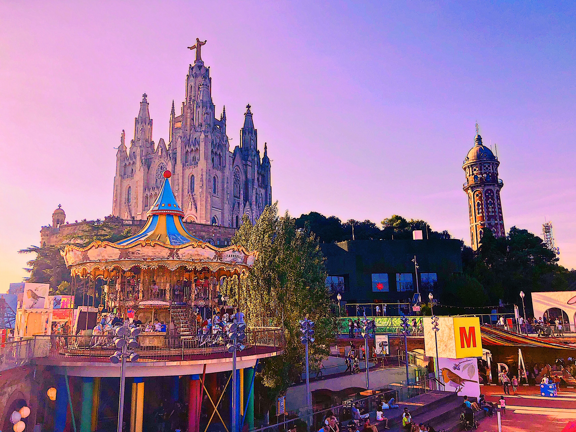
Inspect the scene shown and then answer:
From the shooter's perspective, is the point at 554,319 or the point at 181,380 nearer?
the point at 181,380

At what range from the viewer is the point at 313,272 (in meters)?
26.5

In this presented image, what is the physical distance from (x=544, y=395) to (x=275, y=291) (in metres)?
19.0

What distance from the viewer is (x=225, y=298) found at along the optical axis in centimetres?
2936

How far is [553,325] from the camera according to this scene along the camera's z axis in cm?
3164

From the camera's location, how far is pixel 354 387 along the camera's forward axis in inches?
1075

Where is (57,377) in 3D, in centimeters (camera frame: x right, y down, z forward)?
(-874, 612, 1669)

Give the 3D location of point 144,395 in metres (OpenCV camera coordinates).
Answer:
(-6.20, 7.76, 19.00)

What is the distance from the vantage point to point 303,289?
80.3 ft

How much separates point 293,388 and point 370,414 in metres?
6.69

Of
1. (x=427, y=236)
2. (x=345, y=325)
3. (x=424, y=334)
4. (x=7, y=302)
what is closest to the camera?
(x=424, y=334)

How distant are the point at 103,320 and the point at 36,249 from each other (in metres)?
46.9

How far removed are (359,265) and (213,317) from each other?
37899 mm

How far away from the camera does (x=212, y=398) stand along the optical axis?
1923 centimetres

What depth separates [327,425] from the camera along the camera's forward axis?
635 inches

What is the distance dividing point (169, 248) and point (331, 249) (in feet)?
134

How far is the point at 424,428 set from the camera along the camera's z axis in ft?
55.8

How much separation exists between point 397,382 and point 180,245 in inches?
728

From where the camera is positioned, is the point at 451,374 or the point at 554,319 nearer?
the point at 451,374

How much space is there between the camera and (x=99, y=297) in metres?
46.7

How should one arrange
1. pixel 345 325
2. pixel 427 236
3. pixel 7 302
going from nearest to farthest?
pixel 7 302 → pixel 345 325 → pixel 427 236

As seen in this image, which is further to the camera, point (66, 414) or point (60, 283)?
point (60, 283)

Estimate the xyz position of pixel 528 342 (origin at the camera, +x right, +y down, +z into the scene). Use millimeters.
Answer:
(15396, 8124, 28203)
